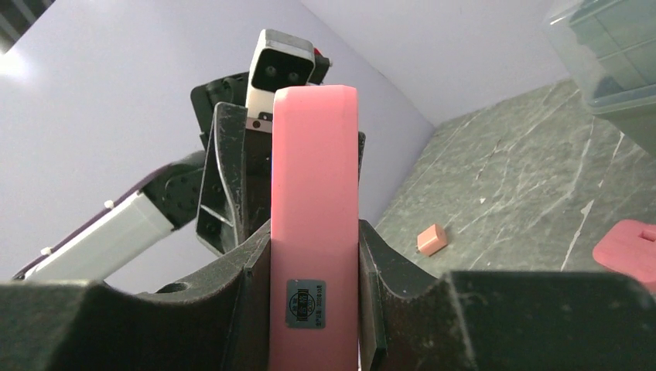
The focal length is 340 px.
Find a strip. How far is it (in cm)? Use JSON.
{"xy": [313, 193], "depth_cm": 11.4}
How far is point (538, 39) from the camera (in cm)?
57.0
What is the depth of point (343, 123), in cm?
11.7
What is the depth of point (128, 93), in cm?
71.9
